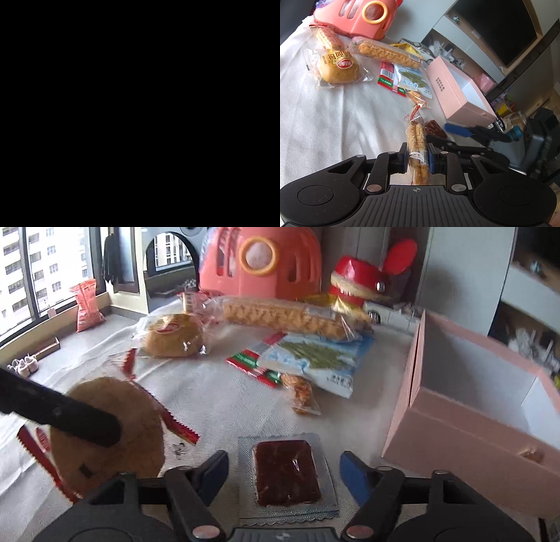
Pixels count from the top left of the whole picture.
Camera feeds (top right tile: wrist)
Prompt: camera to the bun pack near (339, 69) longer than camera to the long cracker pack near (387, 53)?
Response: No.

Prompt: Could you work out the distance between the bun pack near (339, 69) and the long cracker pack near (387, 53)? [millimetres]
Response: 122 mm.

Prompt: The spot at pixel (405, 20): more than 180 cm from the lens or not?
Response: No.

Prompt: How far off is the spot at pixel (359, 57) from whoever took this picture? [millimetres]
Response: 265 mm.

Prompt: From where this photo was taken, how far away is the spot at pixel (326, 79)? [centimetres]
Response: 16.9 cm.

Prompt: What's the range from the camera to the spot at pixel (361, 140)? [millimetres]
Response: 167 mm.

